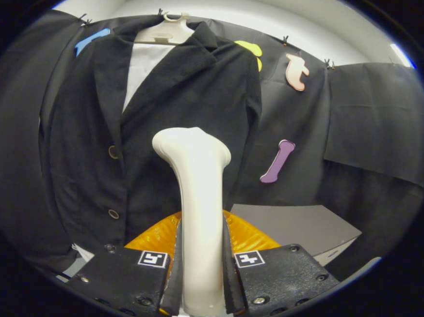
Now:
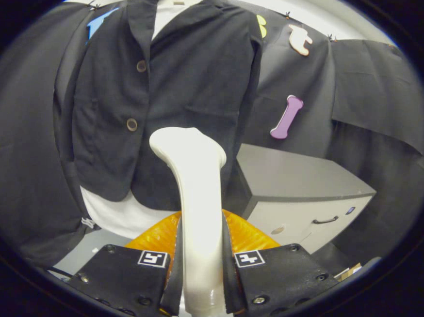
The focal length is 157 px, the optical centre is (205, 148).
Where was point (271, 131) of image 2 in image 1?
[261, 177]
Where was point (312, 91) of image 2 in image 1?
[305, 130]
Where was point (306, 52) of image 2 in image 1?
[302, 86]
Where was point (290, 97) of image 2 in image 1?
[282, 142]
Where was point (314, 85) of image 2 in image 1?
[308, 123]
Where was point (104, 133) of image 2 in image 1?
[83, 210]
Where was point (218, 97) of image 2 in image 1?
hidden
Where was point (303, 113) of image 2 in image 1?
[295, 155]
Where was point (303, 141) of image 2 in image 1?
[293, 184]
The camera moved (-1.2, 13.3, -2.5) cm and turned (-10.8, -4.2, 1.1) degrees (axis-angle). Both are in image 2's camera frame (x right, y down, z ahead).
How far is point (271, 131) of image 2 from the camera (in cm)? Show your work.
In image 1: (261, 177)
Lens distortion: too large to triangulate
Depth ≈ 81.9 cm
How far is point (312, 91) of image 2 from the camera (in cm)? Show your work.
In image 1: (305, 130)
Lens distortion: too large to triangulate
Depth ≈ 72.0 cm
